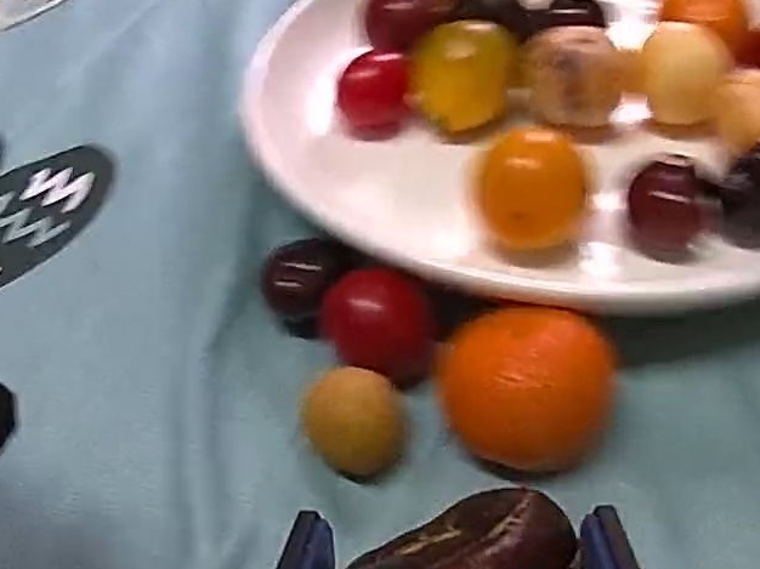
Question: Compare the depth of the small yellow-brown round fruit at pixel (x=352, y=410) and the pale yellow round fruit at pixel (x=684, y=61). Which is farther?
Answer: pale yellow round fruit

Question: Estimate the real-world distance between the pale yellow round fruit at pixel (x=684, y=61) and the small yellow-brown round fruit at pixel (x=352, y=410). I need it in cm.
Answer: 17.2

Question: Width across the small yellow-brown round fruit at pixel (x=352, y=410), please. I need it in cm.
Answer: 2.6

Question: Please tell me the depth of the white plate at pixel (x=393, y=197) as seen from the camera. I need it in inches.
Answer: 10.1

